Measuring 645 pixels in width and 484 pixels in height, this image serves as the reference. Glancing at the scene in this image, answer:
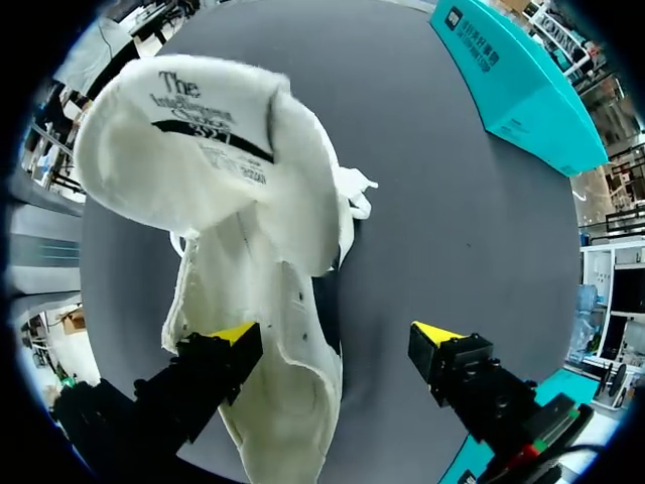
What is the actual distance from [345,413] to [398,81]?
1.307ft

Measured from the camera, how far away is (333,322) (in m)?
0.176

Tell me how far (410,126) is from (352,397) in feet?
0.967

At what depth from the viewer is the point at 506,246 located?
0.647ft

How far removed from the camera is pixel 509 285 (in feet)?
0.638

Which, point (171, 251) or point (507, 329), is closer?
point (171, 251)

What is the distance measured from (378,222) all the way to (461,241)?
0.093m

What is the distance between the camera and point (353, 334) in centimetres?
17.9

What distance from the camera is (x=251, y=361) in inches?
3.67

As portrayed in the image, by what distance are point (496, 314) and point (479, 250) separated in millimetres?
83

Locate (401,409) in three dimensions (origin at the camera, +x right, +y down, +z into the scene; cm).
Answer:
(7.2, 17.9, 17.6)

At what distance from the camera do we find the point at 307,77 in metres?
0.195

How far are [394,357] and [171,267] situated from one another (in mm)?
242

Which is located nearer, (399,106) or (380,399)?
(380,399)

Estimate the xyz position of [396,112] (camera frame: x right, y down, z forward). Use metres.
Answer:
(0.068, -0.154, 0.198)

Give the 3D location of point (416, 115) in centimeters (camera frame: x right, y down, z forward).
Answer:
(9.4, -15.6, 20.0)

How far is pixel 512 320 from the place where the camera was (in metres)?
0.192

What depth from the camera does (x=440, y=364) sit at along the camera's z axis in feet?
0.232

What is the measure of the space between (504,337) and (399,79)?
362mm

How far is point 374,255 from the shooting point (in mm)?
185

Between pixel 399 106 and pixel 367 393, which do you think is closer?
pixel 367 393
